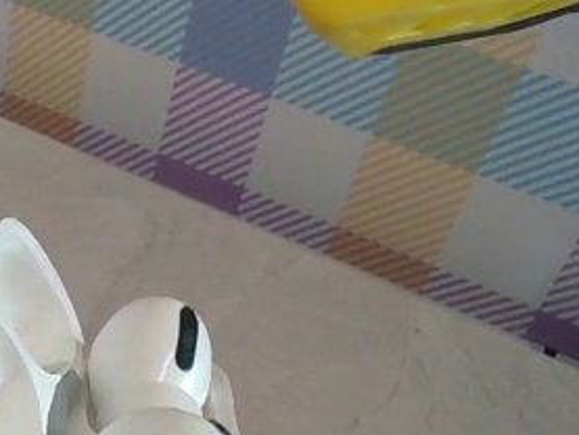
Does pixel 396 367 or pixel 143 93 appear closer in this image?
pixel 396 367

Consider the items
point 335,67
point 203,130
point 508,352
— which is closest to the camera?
point 508,352

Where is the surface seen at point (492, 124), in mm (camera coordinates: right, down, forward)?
(149, -69, 663)

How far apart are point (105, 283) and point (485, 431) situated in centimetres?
26.1

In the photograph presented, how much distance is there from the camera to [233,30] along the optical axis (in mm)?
696

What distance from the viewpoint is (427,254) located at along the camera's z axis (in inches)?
28.28

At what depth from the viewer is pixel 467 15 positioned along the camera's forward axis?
104 mm

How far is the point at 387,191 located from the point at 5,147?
12.66 inches

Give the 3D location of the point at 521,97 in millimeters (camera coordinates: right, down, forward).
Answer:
(166, -87, 649)

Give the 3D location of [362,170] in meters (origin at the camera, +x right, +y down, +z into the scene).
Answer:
(0.058, -0.038, 0.708)

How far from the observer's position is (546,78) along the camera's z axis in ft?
2.10

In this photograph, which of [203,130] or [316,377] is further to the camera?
[203,130]

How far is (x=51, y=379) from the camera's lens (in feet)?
0.28

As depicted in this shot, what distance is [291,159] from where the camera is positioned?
2.375 feet

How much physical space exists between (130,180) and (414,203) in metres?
0.23

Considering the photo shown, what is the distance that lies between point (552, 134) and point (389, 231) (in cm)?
14.6

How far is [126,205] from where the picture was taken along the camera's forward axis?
0.64m

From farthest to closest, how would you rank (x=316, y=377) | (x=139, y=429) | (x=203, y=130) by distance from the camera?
(x=203, y=130)
(x=316, y=377)
(x=139, y=429)

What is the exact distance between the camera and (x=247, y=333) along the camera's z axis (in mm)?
546

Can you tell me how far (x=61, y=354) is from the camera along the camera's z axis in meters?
0.09

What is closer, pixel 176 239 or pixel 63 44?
pixel 176 239

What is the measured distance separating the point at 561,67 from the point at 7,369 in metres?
0.61

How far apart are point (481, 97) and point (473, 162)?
51mm
